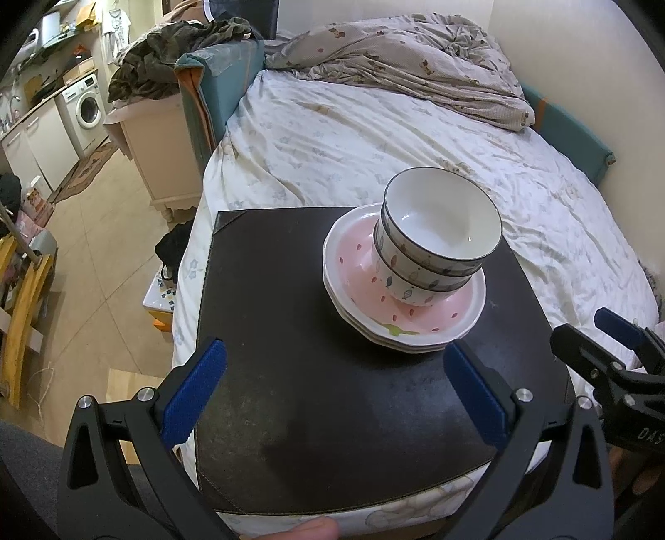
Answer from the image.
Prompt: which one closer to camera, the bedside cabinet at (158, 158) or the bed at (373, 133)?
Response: the bed

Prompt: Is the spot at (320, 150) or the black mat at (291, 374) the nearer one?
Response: the black mat at (291, 374)

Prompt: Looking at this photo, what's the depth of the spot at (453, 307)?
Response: around 26.6 centimeters

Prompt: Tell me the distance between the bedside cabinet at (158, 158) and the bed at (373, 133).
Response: around 69.3 centimeters

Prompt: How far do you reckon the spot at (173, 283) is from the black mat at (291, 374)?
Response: around 50.7 centimeters

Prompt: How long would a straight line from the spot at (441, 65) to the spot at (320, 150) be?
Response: around 80.9 centimeters

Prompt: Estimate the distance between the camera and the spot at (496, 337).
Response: around 27.2 centimeters

